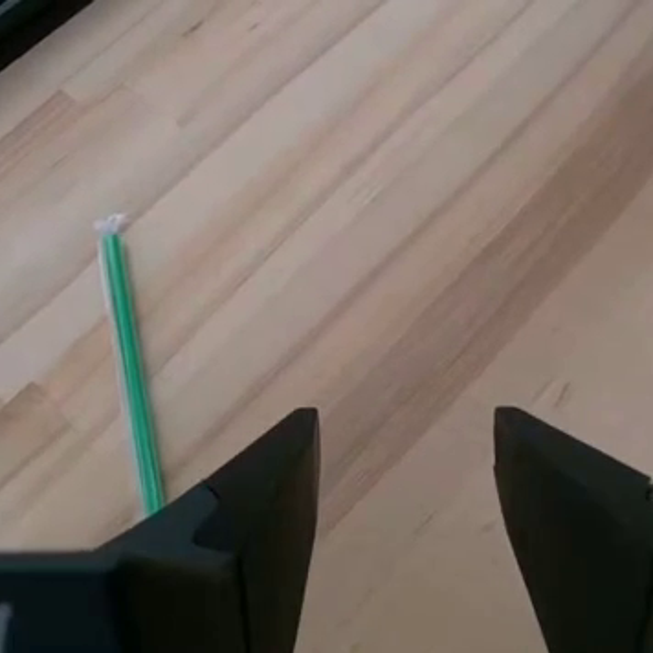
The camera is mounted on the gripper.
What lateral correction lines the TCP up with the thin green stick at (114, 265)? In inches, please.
4.0 in left
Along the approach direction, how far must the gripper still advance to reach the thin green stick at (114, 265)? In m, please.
Roughly 0.122 m
